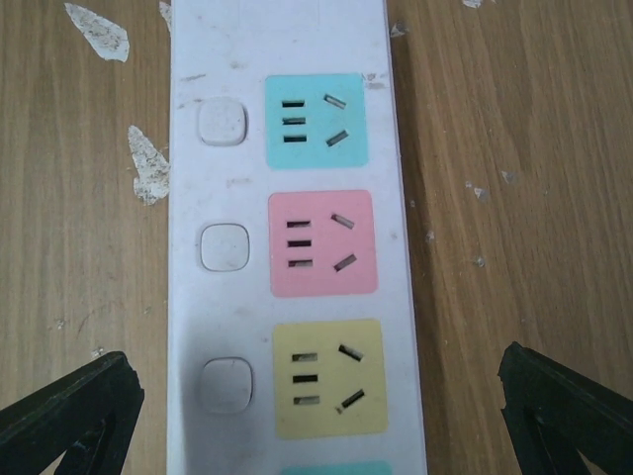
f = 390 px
[request] Find the distance between point (418, 294) and the socket near (297, 237). Use centimeters. Roughly is fine.
[reply] Roughly 6 cm
[request] how far is it point (438, 415) to point (212, 48)
Use centimeters. Roughly is fine.
[reply] Roughly 16 cm
[request] Need to know the nearer one: the socket near (297, 237) or point (132, 105).
[reply] The socket near (297, 237)
[request] Depth reading at point (163, 296)? Use centimeters. Roughly is fine.
[reply] Roughly 15 cm
[request] Tell me how far into the scene point (559, 144) sits, measured from the camera. Use centimeters. Roughly is fine.
[reply] Roughly 17 cm
[request] How far is point (212, 48) from where the picture was taken? Use centimeters. Roughly is fine.
[reply] Roughly 13 cm
[request] Estimate the distance between the camera and point (418, 294). Use centimeters. Roughly is fine.
[reply] Roughly 15 cm
[request] Is point (495, 306) nearer than 9 cm to the camera or not? True or false?
[reply] False
